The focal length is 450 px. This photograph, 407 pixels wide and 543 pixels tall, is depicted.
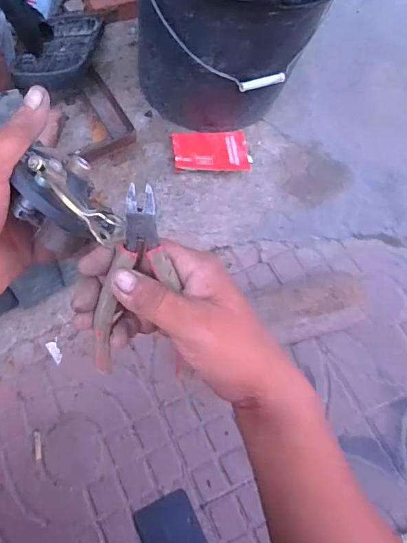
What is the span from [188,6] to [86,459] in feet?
2.297

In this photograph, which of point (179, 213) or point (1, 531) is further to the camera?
point (179, 213)

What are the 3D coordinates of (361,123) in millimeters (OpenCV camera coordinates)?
(324, -321, 991)

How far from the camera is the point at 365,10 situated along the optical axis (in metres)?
1.170

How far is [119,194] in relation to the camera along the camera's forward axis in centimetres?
83.7

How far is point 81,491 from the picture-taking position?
695mm

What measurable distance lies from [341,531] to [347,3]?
1236 millimetres

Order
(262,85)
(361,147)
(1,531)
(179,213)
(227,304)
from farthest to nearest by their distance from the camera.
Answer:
(361,147)
(179,213)
(262,85)
(1,531)
(227,304)

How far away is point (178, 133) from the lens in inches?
33.98

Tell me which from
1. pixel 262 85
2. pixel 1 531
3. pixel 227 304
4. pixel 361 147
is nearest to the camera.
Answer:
pixel 227 304

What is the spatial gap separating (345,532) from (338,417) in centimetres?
47.9

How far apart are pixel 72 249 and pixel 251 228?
595 mm

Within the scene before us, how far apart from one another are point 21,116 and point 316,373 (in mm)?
681

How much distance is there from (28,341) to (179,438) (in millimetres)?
291

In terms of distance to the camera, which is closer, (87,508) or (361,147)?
(87,508)

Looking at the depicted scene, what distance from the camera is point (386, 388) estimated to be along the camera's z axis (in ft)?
2.764

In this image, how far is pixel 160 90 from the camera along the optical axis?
2.775ft

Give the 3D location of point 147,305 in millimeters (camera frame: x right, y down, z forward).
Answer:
(-39, 21, 295)

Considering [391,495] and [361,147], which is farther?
[361,147]

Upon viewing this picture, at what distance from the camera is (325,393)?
811mm

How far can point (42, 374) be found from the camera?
72.5cm

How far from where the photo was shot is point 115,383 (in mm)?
747

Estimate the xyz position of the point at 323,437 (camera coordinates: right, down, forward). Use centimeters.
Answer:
(7.7, 11.0, 34.2)
